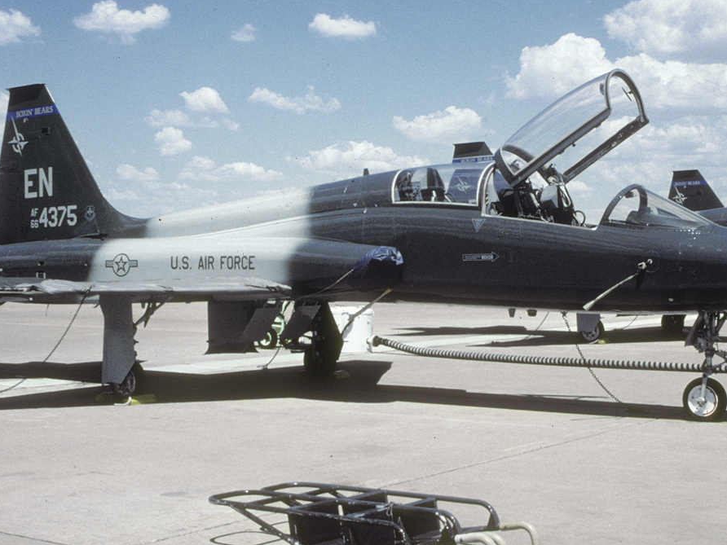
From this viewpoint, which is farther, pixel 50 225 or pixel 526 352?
pixel 526 352

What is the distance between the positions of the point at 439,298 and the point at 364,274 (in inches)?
39.2

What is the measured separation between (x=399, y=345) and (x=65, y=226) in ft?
17.8

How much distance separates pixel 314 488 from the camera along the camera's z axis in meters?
5.62

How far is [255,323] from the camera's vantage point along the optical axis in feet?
38.0

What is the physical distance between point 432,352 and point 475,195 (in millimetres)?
3924

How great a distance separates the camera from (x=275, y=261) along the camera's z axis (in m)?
11.3

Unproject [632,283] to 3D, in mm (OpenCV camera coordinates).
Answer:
(2782, 110, 9170)

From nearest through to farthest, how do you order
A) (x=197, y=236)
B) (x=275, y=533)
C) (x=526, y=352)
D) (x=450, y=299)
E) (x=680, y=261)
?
(x=275, y=533) → (x=680, y=261) → (x=450, y=299) → (x=197, y=236) → (x=526, y=352)

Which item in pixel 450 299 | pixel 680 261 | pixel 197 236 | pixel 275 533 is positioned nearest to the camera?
pixel 275 533

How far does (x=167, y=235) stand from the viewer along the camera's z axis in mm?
13660

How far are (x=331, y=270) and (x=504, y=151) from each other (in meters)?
2.46

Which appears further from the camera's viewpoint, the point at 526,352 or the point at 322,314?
the point at 526,352

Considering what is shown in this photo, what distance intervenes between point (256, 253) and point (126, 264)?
199cm

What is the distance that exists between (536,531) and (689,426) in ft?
15.2

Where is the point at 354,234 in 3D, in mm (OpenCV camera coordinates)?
(-112, -475, 11203)

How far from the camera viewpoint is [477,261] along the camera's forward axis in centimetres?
1009

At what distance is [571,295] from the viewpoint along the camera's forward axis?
9556 mm

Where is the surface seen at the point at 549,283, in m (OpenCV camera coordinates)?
(2.01, 0.11, 9.62)

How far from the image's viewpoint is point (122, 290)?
10697 mm

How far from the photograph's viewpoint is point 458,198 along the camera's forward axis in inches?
417

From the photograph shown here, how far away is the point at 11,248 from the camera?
13.7 m

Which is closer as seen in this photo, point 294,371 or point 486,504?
point 486,504
